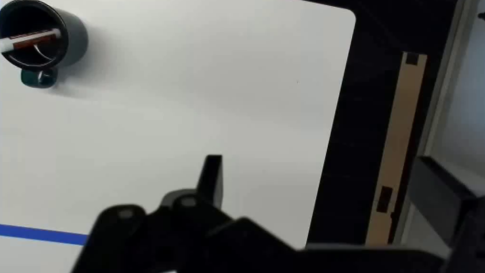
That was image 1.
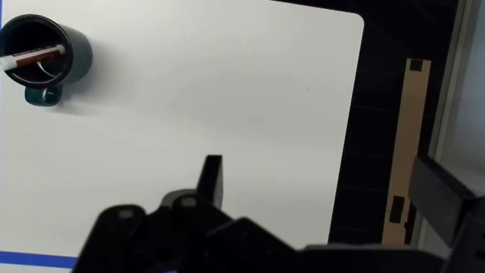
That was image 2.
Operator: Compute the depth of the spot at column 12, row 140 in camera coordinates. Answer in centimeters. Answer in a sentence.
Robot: That's 61.1 cm.
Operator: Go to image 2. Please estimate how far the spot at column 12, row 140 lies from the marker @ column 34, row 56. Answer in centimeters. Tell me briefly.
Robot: Best guess: 18.3 cm.
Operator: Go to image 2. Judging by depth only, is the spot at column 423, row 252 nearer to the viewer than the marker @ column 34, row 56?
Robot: yes
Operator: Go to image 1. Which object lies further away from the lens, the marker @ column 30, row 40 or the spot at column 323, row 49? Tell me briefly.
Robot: Farther: the spot at column 323, row 49
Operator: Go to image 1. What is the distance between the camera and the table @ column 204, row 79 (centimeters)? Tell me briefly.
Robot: Close to 63.2 cm.
